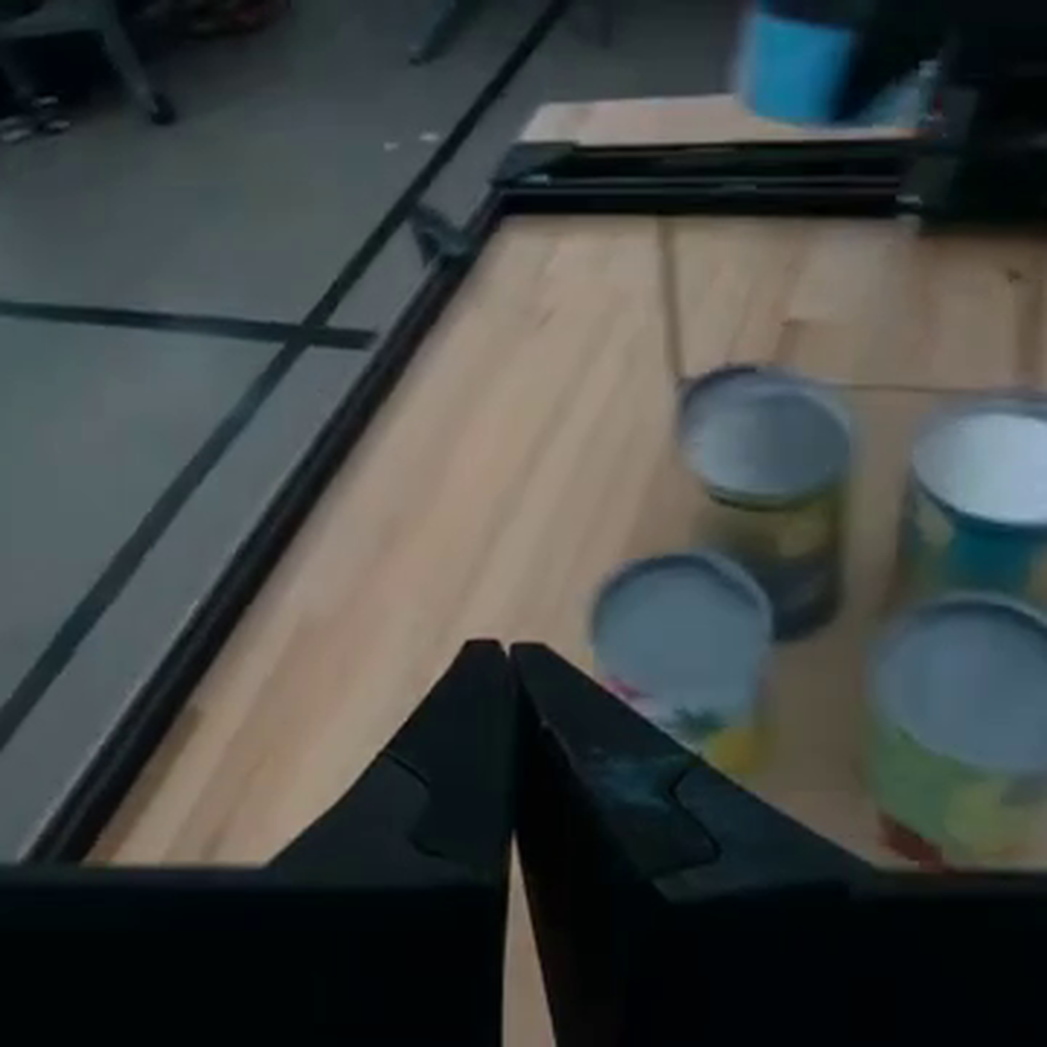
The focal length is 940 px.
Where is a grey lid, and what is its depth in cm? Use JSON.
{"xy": [763, 420], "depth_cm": 37.7}
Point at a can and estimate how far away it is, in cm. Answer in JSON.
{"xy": [984, 679], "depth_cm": 29.8}
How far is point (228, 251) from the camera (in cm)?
291.9
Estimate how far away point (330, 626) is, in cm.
55.8
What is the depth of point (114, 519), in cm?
217.1
